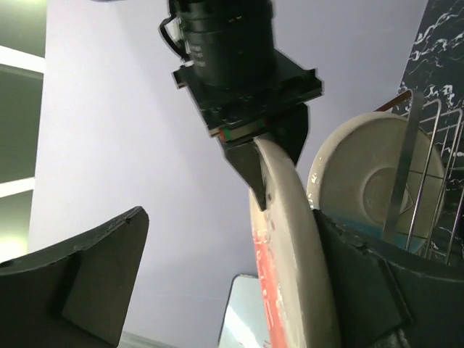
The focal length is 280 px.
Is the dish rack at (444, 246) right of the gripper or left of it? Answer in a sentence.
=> To grasp the dish rack at (444, 246), the jaws have to slide right.
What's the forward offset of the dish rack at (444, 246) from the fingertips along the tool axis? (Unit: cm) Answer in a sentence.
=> The forward offset of the dish rack at (444, 246) from the gripper's fingertips along the gripper's pointing direction is 9.5 centimeters.
